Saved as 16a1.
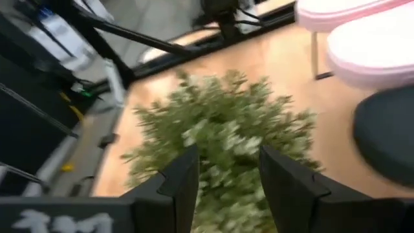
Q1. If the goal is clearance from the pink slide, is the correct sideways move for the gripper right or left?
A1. left

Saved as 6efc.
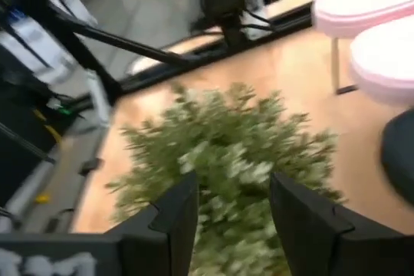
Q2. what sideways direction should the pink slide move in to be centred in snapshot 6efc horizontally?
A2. left

